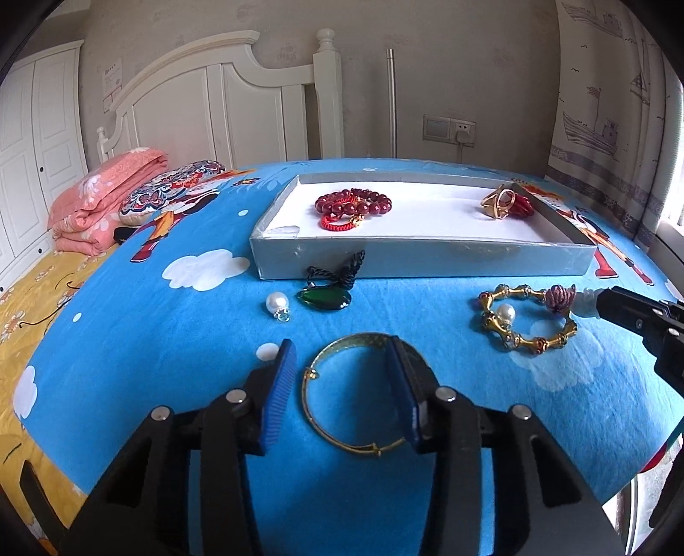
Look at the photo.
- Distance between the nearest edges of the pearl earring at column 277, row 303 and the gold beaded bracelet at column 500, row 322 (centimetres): 11
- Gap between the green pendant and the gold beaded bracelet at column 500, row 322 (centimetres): 8
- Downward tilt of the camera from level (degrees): 37
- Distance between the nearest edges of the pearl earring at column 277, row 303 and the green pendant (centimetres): 1
